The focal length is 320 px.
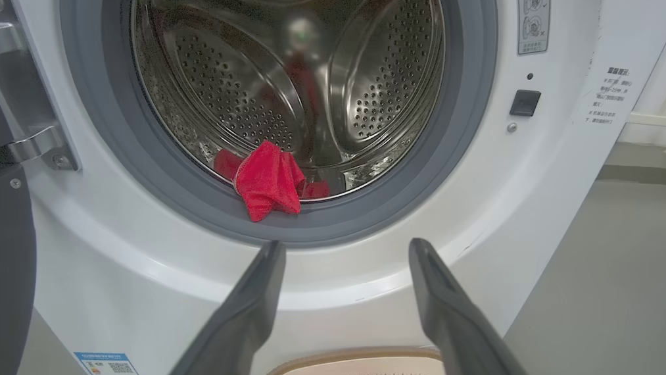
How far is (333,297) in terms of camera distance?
368 millimetres

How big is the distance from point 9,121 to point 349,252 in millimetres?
300

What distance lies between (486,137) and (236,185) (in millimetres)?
258

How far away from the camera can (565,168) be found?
0.283 meters

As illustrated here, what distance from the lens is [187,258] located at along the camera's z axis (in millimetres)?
341

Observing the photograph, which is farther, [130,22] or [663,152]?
[663,152]

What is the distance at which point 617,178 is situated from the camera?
109.2 centimetres

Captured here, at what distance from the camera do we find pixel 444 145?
285 millimetres

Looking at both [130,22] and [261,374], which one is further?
[261,374]

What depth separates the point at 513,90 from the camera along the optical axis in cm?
26.1

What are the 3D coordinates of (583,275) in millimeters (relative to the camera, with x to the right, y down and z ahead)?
(586, 206, 708)

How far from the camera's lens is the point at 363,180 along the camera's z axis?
1.175ft

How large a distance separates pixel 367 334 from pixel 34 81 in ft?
1.345

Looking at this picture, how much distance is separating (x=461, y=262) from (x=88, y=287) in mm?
398

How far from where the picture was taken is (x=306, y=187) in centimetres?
37.2

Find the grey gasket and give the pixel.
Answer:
(280, 231)

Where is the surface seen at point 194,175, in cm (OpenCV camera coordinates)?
(-14.3, -1.2, 33.6)

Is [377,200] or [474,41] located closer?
[474,41]
